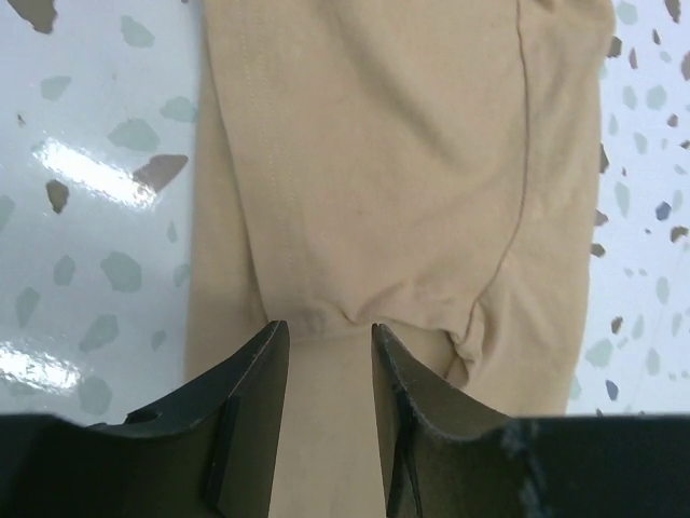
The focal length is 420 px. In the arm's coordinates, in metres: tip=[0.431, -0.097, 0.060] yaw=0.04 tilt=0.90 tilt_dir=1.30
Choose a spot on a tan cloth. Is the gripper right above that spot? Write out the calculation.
Tan cloth: at (405, 183)
Spot straight below the gripper: (295, 315)
Error right in the picture ≈ 0.056 m
Error up in the picture ≈ 0.064 m
Picture right, in the arm's axes = (cos(yaw), sin(yaw)) = (cos(0.04), sin(0.04)) = (0.999, 0.040)
Picture up, in the arm's axes = (-sin(yaw), cos(yaw)) = (-0.040, 0.999)
Move = error right × picture right + error up × picture up = 0.056 × (0.999, 0.040) + 0.064 × (-0.040, 0.999) = (0.053, 0.066) m
Target = tip + move = (0.431, -0.097) + (0.053, 0.066) = (0.484, -0.031) m
Distance to move = √(0.053² + 0.066²) = 0.085 m
Lined up (within 0.02 m)? 0.085 ≥ 0.02, so no
